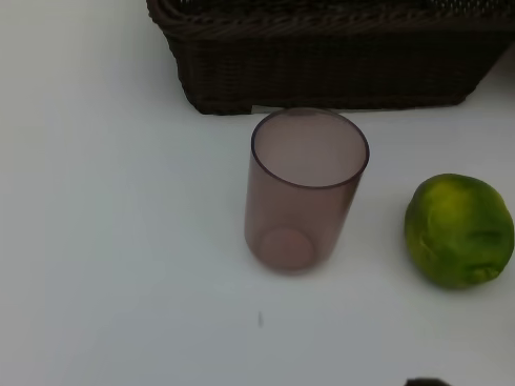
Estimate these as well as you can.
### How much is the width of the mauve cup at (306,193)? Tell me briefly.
The mauve cup at (306,193): about 64 millimetres.

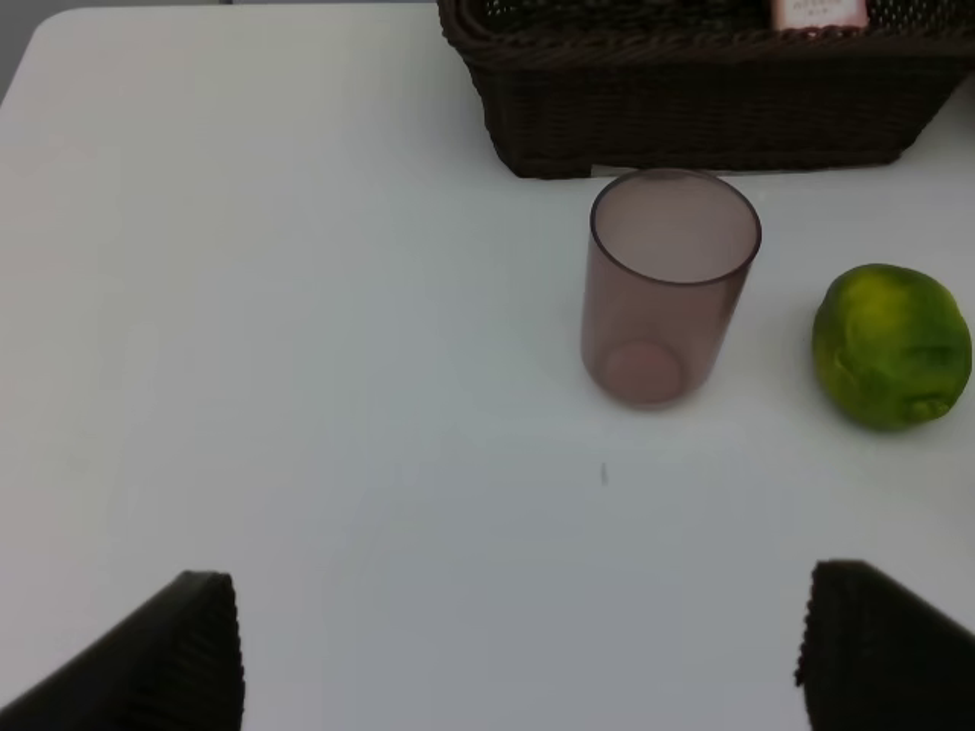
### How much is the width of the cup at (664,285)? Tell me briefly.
The cup at (664,285): about 64 millimetres.

